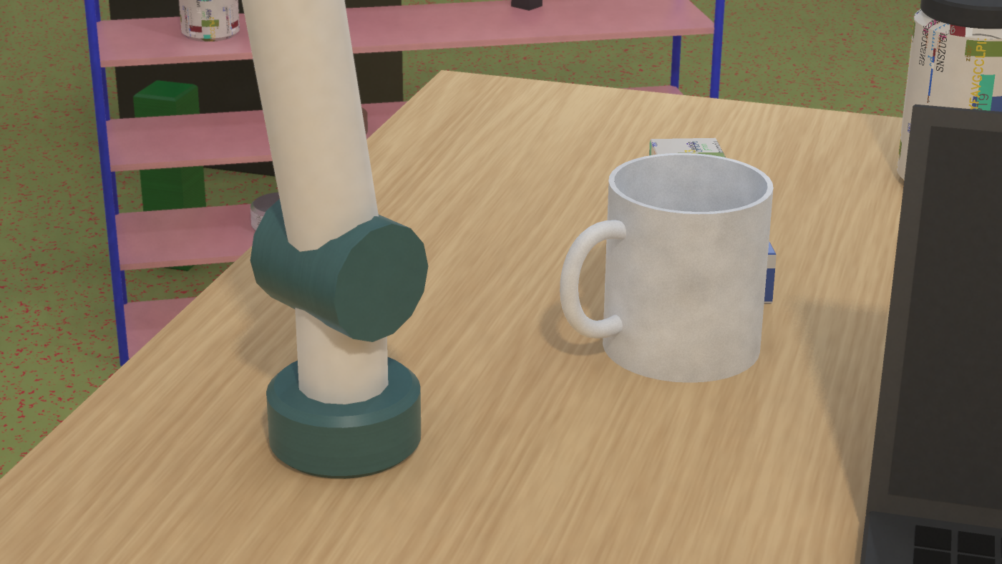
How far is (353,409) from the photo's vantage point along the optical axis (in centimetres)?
83.1

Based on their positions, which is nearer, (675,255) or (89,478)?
(89,478)

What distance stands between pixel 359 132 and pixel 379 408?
139 mm

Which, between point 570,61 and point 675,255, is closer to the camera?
point 675,255

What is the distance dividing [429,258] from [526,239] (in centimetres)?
6.9

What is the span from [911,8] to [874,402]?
10.301ft

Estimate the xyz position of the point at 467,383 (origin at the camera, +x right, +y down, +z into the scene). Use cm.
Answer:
(-1.8, 5.5, 92.9)

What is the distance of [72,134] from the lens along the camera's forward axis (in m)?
3.11

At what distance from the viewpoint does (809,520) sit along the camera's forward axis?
31.83 inches

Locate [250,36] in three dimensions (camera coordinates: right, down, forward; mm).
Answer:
(-111, -108, 755)

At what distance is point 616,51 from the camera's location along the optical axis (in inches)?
140.96

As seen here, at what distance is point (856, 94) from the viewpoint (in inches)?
131.71

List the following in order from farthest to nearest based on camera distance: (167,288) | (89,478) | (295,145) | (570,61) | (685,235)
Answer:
(570,61)
(167,288)
(685,235)
(89,478)
(295,145)

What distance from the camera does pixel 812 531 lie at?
80.0 centimetres

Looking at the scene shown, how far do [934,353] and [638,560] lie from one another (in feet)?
0.54

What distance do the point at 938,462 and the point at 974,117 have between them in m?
0.16

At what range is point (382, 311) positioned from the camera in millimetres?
813

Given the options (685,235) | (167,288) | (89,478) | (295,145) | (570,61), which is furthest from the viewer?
(570,61)

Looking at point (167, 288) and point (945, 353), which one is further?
point (167, 288)

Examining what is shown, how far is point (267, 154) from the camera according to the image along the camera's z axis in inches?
87.53

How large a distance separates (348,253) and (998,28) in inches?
21.10

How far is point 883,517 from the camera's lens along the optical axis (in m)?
0.79

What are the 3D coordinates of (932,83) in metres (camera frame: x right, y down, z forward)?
(0.288, -0.132, 1.142)
